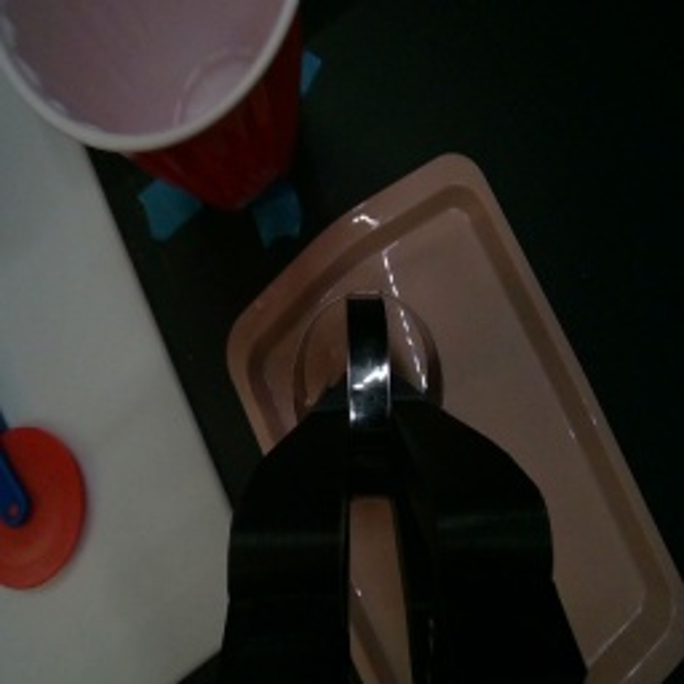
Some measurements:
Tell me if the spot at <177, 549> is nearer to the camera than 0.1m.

no

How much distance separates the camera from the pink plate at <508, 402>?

about 0.215m

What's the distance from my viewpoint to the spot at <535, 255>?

about 0.222m

